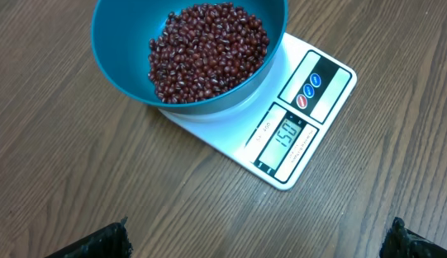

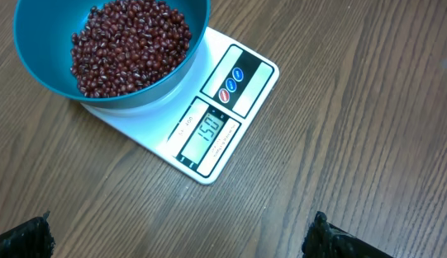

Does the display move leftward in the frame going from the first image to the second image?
Yes
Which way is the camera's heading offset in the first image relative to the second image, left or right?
Left
